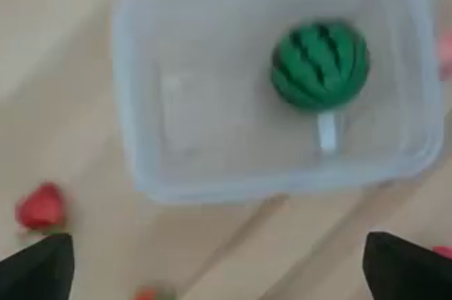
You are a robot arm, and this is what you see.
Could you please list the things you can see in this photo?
I can see a clear plastic container, a green striped ball-like fruit, some small red objects, a wooden-looking surface and two dark gripper fingers.

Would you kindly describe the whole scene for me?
A translucent plastic container sits on a light, wood-patterned surface, with a round green item with dark stripes inside it. A few small red objects lie around the container, some of them cut off by the edge of the photo. Two dark gripper fingers reach in from the lower corners, and the picture is rather blurry.

Could you tell me whether the green striped melon at (321, 62) would fit into a gap 0.13m wide?
yep

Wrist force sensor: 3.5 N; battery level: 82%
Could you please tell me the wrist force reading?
It is 3.5 N.

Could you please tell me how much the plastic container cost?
Sorry, I can't tell from the photo.

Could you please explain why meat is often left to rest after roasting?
Resting lets the juices settle back through the meat, so less is lost when it is carved.

